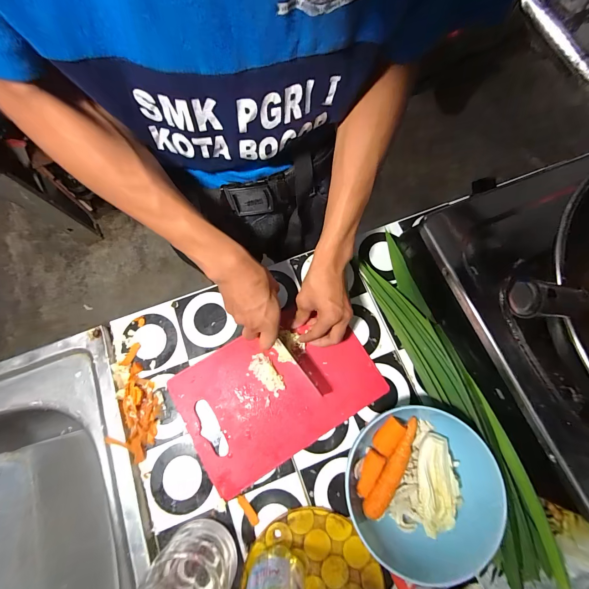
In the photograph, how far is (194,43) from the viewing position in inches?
7.84

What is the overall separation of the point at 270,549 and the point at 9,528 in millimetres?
307

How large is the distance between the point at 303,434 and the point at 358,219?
0.988 feet

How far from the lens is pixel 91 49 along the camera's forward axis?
20.5 cm

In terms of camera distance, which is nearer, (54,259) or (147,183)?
(147,183)

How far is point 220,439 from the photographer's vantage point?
403 millimetres

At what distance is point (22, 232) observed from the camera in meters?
1.32

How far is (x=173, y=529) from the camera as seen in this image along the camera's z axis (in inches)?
14.65

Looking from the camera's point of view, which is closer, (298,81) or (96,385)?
(298,81)

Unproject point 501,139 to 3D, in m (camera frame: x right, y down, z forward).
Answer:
(1.106, -0.829, 1.539)

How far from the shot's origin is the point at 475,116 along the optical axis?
1551 millimetres

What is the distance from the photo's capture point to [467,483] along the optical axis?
1.165 feet

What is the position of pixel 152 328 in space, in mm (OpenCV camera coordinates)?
(-222, 54, 450)

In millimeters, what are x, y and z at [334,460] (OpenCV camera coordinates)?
(56, 229, 397)

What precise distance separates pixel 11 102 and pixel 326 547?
55.6cm

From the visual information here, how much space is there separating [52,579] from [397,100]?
26.21 inches

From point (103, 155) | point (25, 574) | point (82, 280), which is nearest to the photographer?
point (103, 155)

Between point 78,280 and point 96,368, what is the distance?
1115 millimetres

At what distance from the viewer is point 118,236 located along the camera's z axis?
1.35 metres

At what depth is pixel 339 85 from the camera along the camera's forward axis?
0.904ft

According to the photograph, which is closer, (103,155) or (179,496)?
(103,155)

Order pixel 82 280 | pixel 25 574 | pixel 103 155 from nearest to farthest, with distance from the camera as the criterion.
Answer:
pixel 103 155 → pixel 25 574 → pixel 82 280

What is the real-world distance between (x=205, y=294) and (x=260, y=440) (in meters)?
0.23
